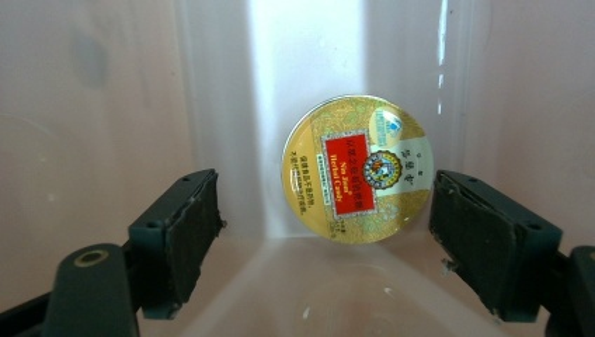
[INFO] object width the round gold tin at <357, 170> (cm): 6.8
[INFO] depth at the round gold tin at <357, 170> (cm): 13.8
